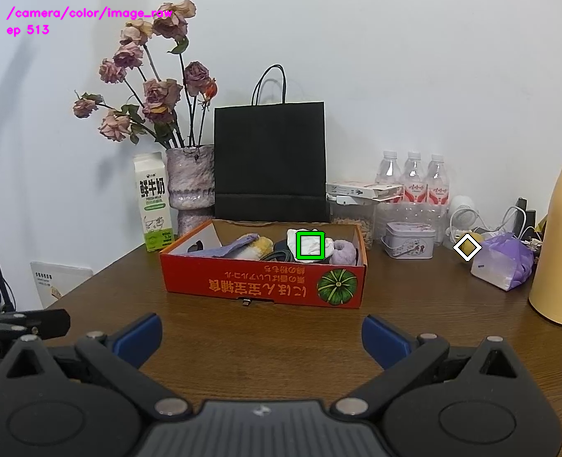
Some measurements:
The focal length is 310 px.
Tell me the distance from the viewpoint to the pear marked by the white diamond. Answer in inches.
22.1

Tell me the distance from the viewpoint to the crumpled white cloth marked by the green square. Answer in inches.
20.1

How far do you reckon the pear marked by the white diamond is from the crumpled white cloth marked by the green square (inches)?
13.7

